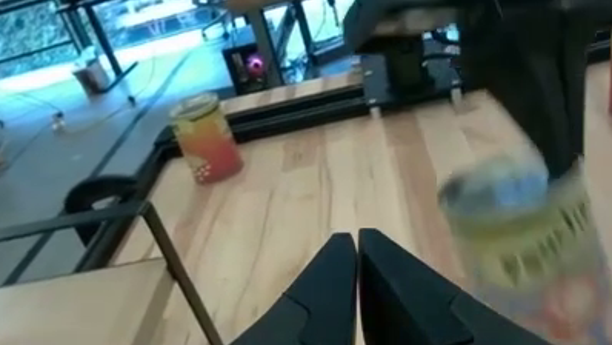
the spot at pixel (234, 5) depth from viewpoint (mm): 1861
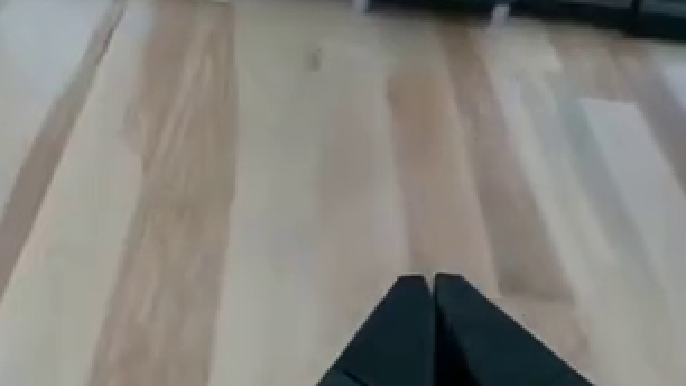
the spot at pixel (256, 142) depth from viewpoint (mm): 413
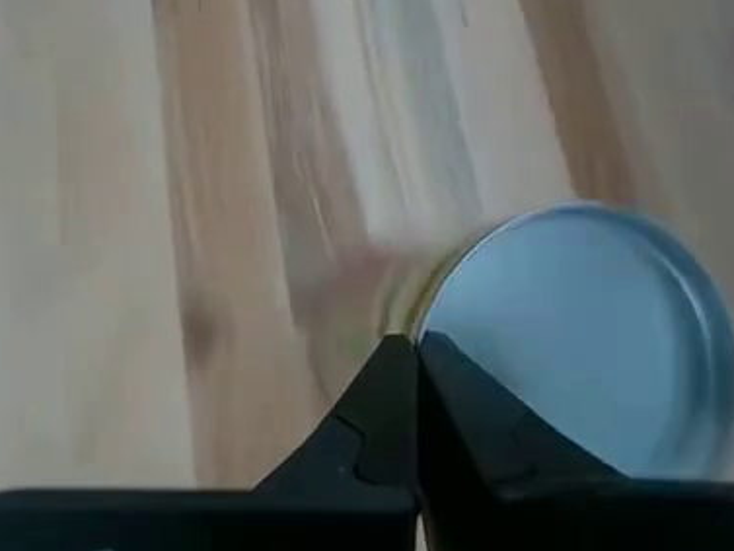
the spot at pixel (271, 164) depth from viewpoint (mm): 266
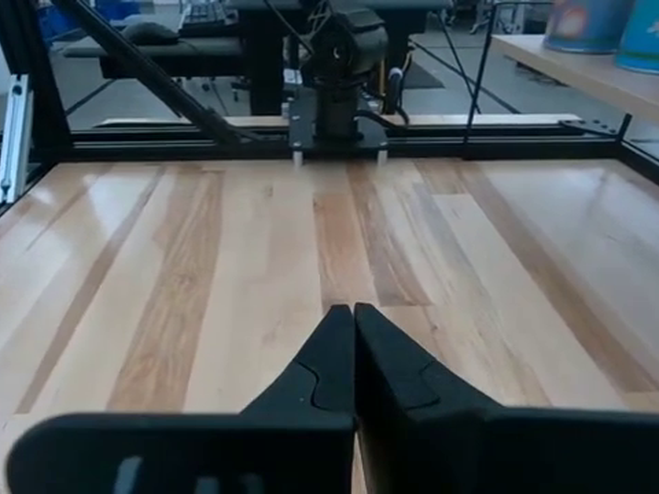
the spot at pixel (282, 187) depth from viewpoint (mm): 508
